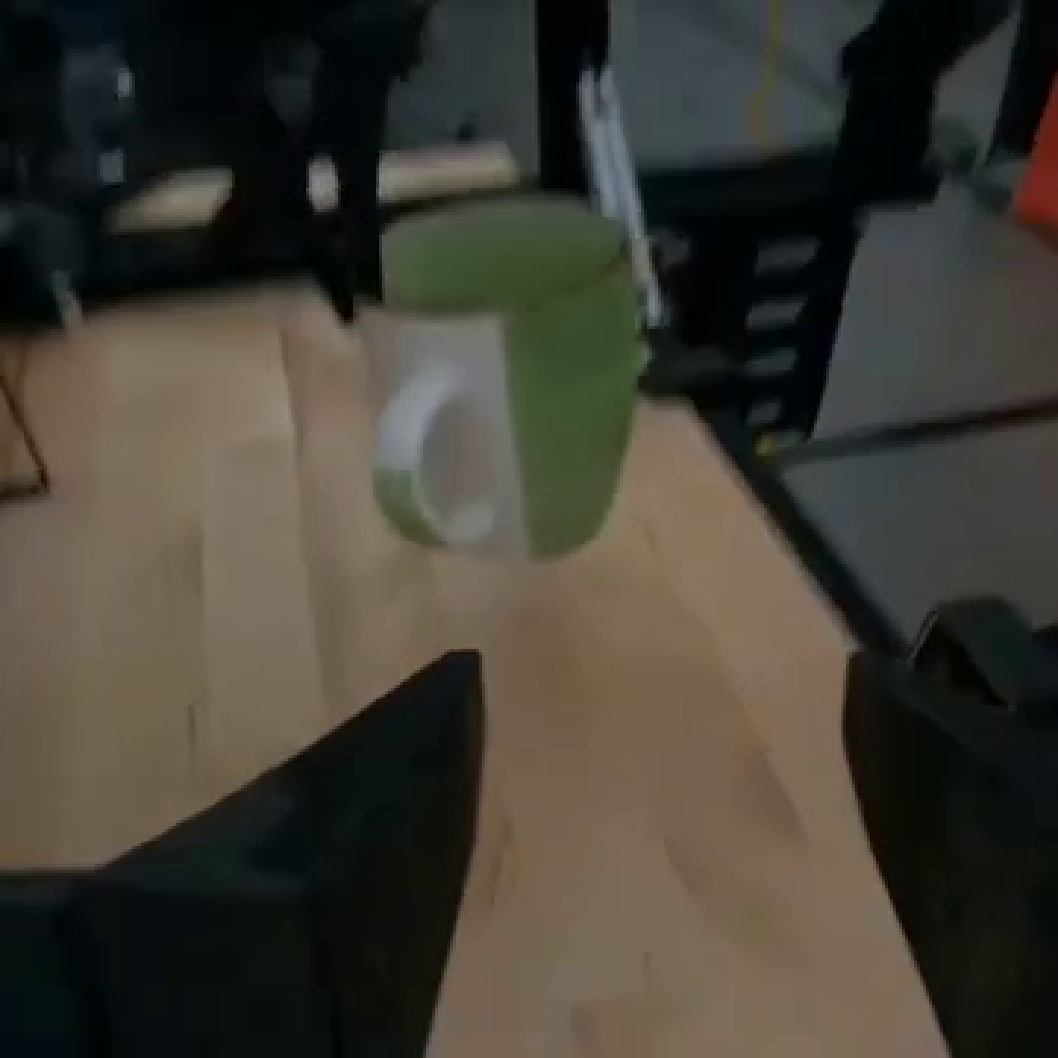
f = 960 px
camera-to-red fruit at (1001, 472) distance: Not in view.
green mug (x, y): (501, 371)
